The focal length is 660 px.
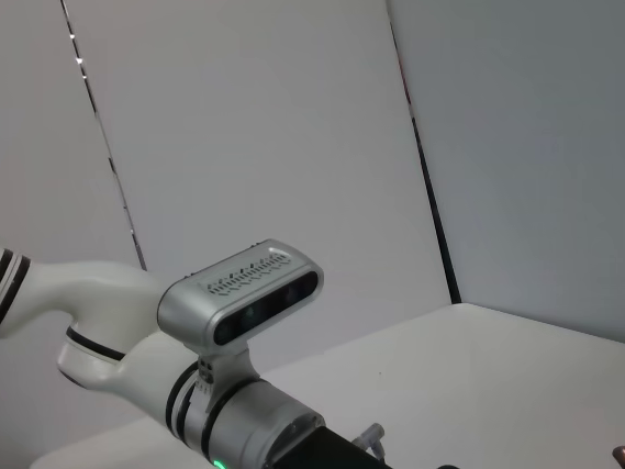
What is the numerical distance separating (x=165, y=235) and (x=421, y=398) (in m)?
0.376

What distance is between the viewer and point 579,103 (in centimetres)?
65.2

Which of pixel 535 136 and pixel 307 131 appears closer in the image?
pixel 535 136

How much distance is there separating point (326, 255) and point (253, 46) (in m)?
0.291

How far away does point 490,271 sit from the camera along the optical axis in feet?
2.900

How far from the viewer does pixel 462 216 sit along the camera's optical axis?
906mm

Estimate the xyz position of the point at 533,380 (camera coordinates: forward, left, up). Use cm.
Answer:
(64.7, -21.5, -14.3)

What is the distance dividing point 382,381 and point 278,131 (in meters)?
0.352

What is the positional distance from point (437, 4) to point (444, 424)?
504 mm

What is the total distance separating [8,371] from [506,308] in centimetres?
61.7

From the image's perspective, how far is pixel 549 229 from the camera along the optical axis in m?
0.747

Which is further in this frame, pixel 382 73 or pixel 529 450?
pixel 382 73

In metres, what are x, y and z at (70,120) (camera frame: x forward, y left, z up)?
(0.795, 0.283, 0.134)

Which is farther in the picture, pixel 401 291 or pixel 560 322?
pixel 401 291

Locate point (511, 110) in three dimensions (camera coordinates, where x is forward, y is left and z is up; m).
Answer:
(0.748, -0.224, 0.140)

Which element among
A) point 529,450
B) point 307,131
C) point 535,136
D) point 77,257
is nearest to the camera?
point 529,450

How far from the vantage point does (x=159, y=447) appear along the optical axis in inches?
28.38

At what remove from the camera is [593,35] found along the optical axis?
611mm

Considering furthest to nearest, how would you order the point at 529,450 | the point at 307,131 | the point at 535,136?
the point at 307,131
the point at 535,136
the point at 529,450

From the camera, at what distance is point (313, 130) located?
893 mm

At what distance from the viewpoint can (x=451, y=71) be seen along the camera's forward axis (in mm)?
832

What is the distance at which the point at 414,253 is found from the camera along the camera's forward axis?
95.2cm

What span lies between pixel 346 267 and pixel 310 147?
0.566ft
